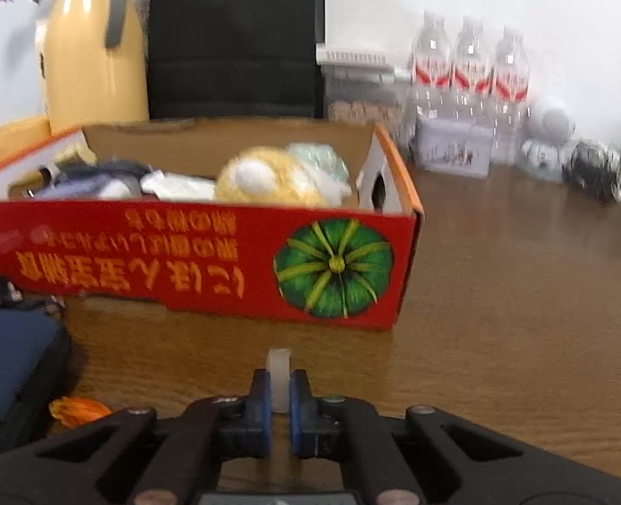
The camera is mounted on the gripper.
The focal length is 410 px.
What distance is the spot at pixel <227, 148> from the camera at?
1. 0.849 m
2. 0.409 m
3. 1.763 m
2
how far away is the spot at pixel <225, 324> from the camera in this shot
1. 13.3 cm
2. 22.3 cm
2
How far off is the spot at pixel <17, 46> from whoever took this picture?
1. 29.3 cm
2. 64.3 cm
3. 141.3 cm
2
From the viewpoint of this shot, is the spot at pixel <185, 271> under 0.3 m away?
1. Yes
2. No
1
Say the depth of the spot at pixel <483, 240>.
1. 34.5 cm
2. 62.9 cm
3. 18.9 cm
1
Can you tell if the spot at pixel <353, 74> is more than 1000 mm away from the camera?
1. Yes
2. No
2
